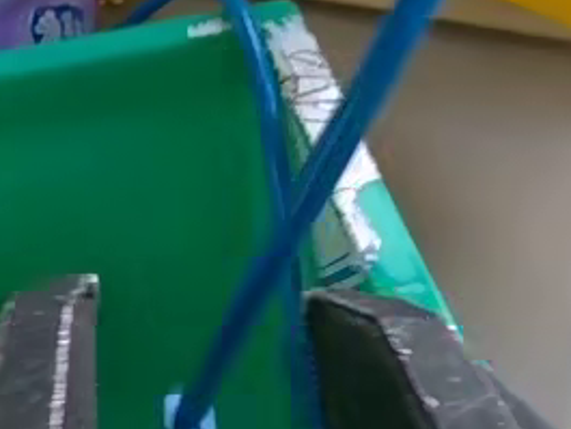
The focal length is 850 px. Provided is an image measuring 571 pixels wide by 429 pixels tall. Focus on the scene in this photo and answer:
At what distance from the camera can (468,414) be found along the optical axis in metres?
0.074

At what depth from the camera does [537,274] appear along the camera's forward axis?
0.249 m

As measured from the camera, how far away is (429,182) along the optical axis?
27.5 centimetres

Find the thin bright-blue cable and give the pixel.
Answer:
(369, 98)

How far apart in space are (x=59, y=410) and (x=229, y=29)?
140 mm

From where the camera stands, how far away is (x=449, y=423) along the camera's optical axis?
2.85 inches

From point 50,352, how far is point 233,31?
0.425 feet

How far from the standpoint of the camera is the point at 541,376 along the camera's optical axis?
0.224 m

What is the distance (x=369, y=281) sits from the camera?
0.149m

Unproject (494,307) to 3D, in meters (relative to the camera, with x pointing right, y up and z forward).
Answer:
(0.055, -0.025, 0.239)

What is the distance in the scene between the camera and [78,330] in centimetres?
8.4

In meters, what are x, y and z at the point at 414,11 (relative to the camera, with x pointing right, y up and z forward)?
(0.014, 0.023, 0.102)

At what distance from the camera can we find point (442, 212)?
0.265 metres
